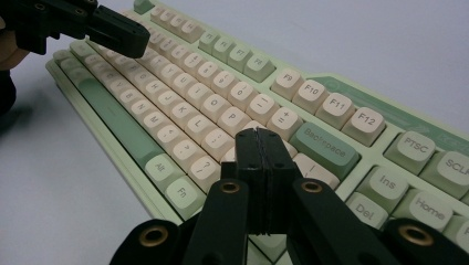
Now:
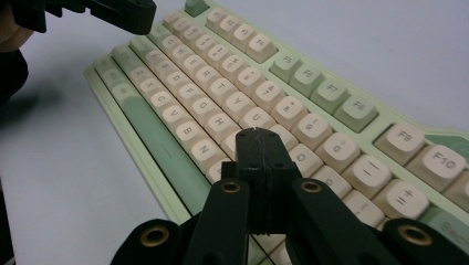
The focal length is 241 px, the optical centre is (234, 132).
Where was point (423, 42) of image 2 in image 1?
[329, 22]
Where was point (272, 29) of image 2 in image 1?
[211, 22]
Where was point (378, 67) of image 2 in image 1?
[293, 43]
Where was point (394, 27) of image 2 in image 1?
[308, 12]
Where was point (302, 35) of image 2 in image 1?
[235, 25]
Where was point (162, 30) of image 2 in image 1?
hidden
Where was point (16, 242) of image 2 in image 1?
out of view
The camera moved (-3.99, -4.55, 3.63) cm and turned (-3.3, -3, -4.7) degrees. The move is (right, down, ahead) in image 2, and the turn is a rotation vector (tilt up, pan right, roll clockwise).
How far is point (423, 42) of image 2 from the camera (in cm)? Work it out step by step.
Same point in image 1: (329, 22)
Lens distortion: small
Corrected for the turn = (329, 22) rotated by (3.3, 3, 4.7) degrees = (357, 11)
Disparity in x = 357 - 423 = -66 px
Pixels from centre = 357 - 234 = 123 px
Depth = (focal length · move right - pixels from centre · move ahead) / disparity = (241 · (-3.99) - 123 · 3.63) / (-66) = (-961.59 - 446.49) / (-66) = -1408.08 / (-66) = 21.3 cm
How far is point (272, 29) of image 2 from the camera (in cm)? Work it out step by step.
Same point in image 1: (211, 22)
Lens distortion: small
Corrected for the turn = (211, 22) rotated by (3.3, 3, 4.7) degrees = (233, 4)
Disparity in x = 233 - 272 = -39 px
Pixels from centre = 233 - 234 = -1 px
Depth = (focal length · move right - pixels from centre · move ahead) / disparity = (241 · (-3.99) - (-1) · 3.63) / (-39) = (-961.59 - (-3.63)) / (-39) = -957.96 / (-39) = 24.6 cm
